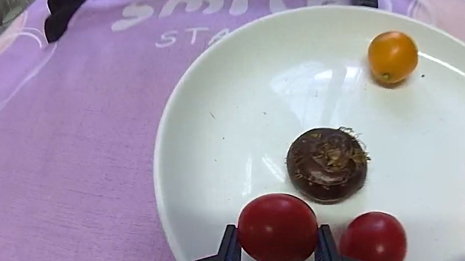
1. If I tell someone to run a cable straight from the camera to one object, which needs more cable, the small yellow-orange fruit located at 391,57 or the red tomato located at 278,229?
the small yellow-orange fruit
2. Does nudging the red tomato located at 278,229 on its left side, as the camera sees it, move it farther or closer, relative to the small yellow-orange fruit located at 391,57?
closer
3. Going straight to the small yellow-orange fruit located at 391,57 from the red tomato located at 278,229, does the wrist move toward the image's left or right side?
right
